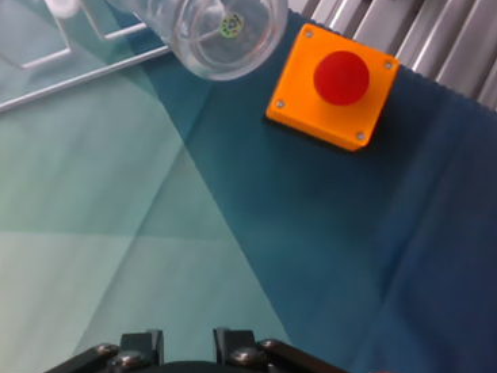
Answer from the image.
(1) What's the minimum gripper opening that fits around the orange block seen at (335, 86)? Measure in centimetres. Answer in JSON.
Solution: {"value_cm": 7.8}
